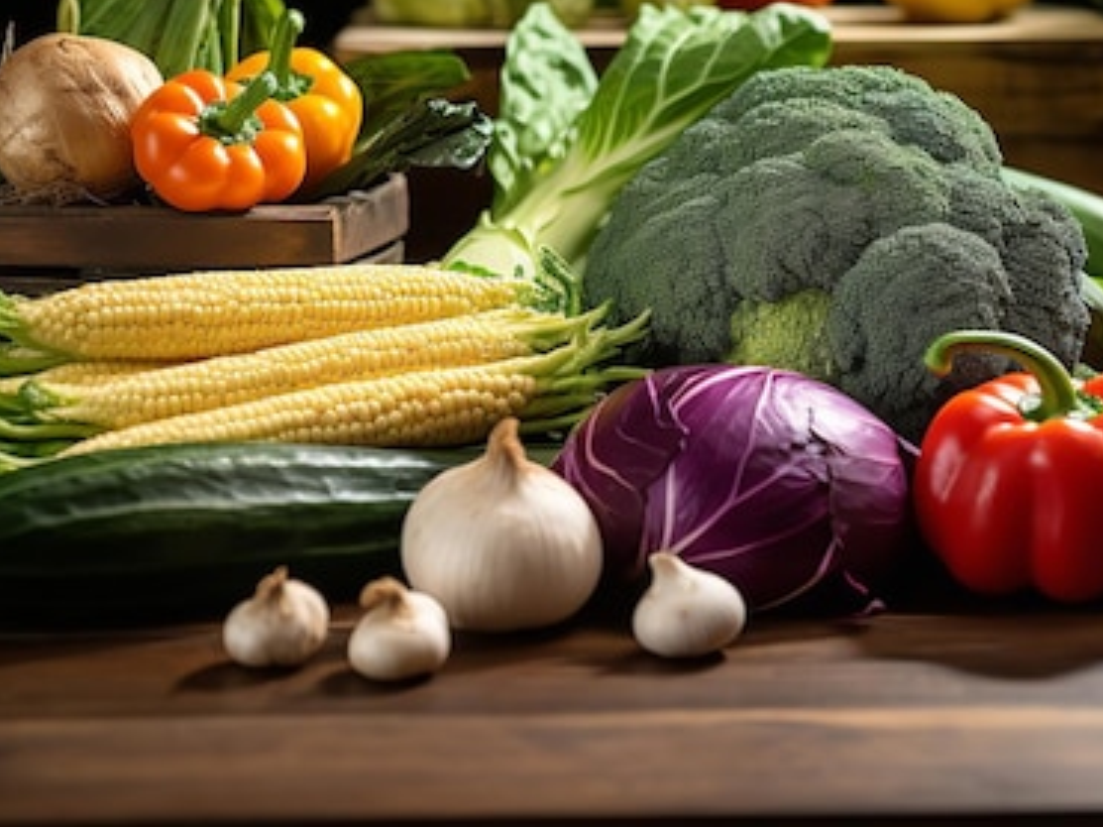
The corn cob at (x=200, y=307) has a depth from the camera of 110.3 cm.
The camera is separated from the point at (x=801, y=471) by 102.4 cm.
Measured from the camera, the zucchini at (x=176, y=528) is 101.0 cm away.
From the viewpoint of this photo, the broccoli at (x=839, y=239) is 113.6 cm away.
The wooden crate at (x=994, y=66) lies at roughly 143.1 cm from the camera.
